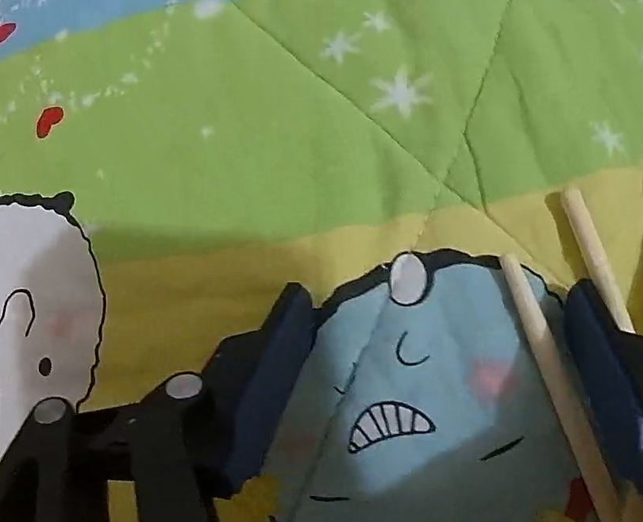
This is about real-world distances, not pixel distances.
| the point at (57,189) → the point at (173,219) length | 5.4 centimeters |
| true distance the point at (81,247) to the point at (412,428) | 11.2 centimeters |
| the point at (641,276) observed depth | 11.2 centimeters |
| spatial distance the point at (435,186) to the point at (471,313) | 3.9 centimeters |
